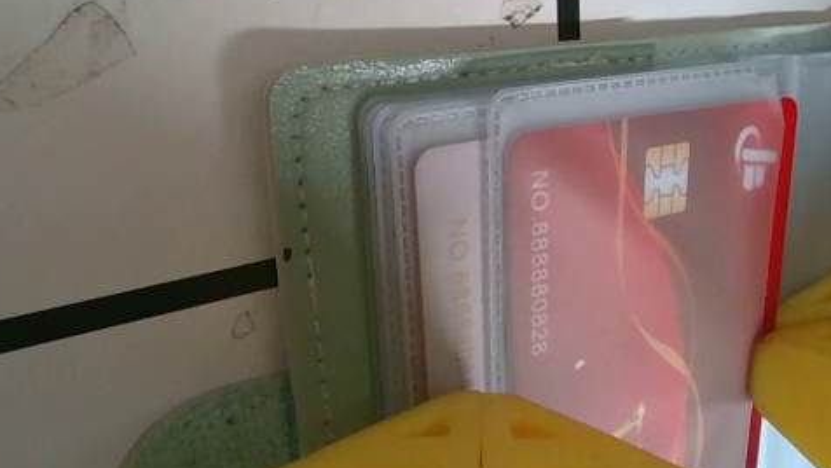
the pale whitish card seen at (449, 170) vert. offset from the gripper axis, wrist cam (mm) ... 33 up
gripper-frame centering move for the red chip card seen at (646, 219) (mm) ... 25 right / 21 up
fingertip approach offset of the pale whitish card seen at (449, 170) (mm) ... 11
